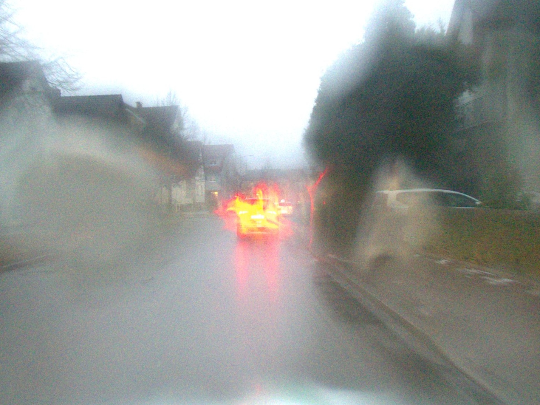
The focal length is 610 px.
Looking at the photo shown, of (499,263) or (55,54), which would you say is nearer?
(499,263)

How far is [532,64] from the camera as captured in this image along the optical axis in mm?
17453

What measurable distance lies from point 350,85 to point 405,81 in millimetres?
1882

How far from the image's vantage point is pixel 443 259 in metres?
13.5

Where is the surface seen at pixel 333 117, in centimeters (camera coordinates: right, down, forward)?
(237, -305, 2305)

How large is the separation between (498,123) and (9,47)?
58.9 feet

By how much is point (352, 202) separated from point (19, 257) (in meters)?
16.3

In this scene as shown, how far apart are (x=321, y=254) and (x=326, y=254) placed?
1.18 feet

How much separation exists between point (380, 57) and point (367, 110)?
1.82 m

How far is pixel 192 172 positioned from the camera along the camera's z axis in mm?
61886

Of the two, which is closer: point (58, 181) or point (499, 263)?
point (499, 263)

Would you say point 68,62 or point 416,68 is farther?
point 416,68

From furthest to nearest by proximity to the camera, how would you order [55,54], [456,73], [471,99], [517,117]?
[471,99], [456,73], [55,54], [517,117]

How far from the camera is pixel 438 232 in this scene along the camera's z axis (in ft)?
47.0

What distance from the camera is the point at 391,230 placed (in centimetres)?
1901

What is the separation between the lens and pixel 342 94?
73.3ft

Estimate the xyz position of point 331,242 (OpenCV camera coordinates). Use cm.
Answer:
(207, 129, 2072)

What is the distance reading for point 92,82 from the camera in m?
18.4

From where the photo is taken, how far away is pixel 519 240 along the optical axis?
33.8 feet

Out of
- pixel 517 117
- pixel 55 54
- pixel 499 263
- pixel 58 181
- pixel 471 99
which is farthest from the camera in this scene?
pixel 58 181

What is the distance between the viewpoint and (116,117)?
3682 centimetres

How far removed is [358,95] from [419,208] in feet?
23.4

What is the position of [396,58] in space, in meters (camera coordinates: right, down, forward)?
(4.42, -4.78, 21.40)
